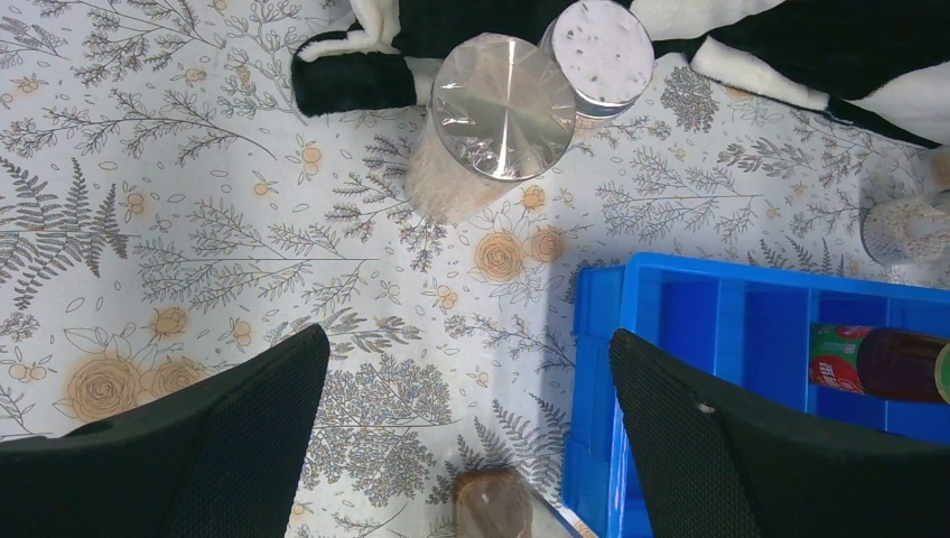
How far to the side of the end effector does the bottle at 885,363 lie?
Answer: Right: 28.3 centimetres.
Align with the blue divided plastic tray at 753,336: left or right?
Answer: Right.
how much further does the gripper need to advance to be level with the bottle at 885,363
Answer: 8.2 centimetres.
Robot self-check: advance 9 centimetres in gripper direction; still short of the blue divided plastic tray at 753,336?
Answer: Yes.
